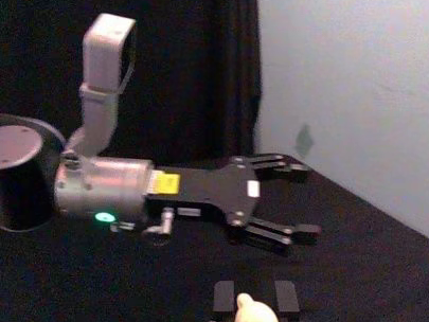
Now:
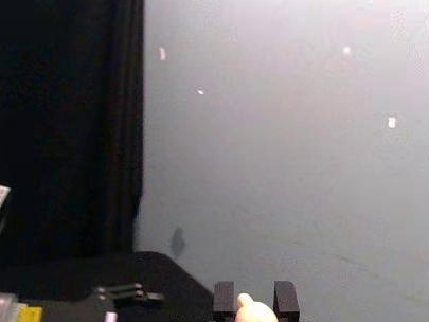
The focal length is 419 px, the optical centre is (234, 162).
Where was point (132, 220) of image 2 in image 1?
[253, 125]
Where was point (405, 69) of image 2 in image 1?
out of view
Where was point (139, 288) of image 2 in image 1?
[280, 159]
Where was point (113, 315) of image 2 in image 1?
[256, 183]
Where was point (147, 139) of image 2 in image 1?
[264, 33]
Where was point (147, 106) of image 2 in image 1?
out of view
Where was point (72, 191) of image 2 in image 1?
[191, 96]
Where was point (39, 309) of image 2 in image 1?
[176, 176]
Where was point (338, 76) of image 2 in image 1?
out of view
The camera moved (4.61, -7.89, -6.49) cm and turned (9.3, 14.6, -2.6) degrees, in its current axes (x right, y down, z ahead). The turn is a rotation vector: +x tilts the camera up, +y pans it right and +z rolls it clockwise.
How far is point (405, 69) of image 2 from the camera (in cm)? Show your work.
Match in image 1: out of view, so can't triangulate
Depth ~ 45.9 cm
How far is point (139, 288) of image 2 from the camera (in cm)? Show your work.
Match in image 1: (280, 159)
Lens distortion: small
Without the rotation = (280, 159) rotated by (-9.3, -14.6, 2.6) degrees = (171, 228)
Shift in y = 228 - 288 = -60 px
Pixels from centre = 228 - 162 = 66 px
Depth = (focal length * move down - pixels from centre * move ahead) / shift = (419 * (-7.89) - 66 * (-6.49)) / (-60) = (-3305.91 - (-428.34)) / (-60) = -2877.57 / (-60) = 48.0 cm
